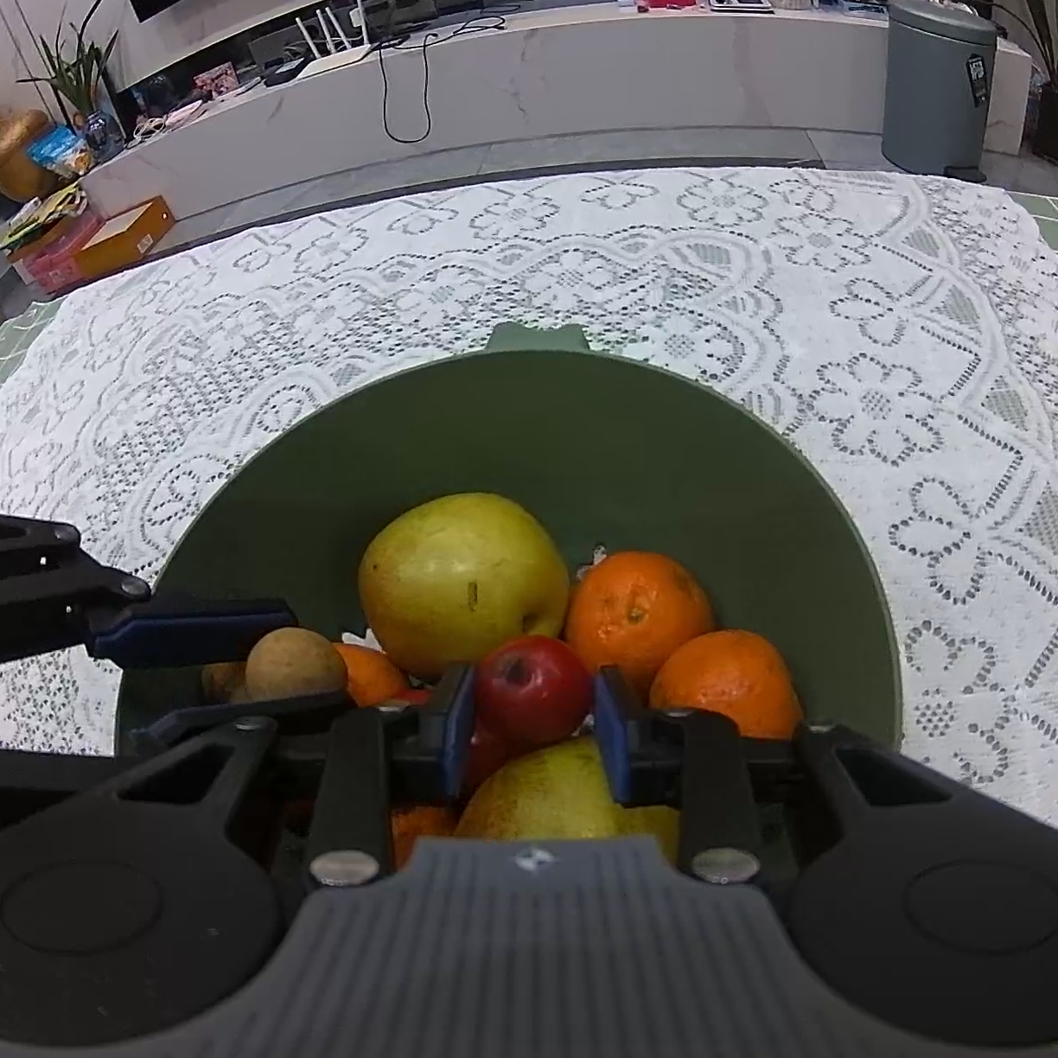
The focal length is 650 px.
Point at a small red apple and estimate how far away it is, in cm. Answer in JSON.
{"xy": [532, 689], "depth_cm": 14.0}
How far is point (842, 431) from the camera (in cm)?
25.3
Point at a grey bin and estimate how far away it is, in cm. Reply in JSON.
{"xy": [940, 85], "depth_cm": 90.5}
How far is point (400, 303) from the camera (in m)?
0.366
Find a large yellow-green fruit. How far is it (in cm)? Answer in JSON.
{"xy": [459, 581], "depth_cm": 17.9}
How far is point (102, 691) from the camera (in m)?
0.251
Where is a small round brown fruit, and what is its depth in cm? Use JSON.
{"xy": [295, 663], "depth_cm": 15.3}
